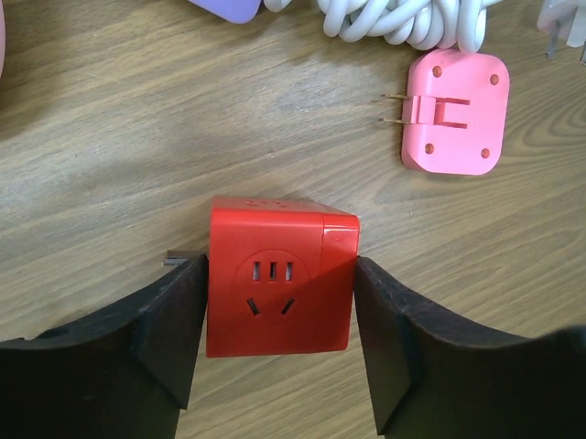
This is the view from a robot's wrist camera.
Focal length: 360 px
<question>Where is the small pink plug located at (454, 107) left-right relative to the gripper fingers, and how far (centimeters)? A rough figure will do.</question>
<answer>9 cm right</answer>
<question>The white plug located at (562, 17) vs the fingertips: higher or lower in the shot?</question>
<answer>higher</answer>
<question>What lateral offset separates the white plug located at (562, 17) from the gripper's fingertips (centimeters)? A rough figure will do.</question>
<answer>12 cm right</answer>
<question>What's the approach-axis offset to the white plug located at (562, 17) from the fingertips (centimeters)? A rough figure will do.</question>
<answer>9 cm</answer>
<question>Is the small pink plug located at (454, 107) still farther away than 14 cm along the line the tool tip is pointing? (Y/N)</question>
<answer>N</answer>
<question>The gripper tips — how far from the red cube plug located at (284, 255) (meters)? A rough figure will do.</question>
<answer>0.02 m</answer>
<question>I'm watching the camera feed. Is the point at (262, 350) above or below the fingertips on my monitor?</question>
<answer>below</answer>
